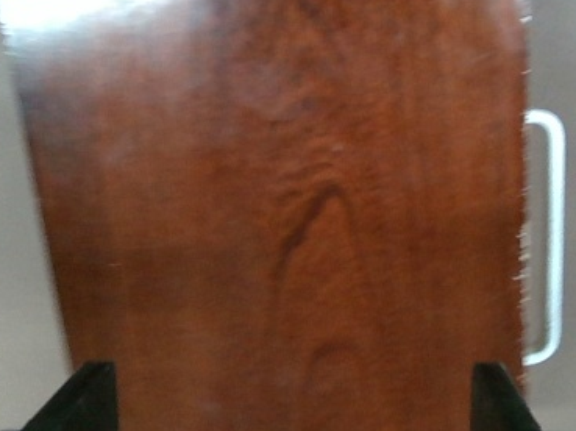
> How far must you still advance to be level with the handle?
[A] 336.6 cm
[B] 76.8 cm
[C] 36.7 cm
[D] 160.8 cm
C
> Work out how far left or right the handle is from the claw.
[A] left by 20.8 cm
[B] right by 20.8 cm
B
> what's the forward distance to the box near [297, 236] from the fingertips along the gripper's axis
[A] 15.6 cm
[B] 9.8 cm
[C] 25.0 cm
A
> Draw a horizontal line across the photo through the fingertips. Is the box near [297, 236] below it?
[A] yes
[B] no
B
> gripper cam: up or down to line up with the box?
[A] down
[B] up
B
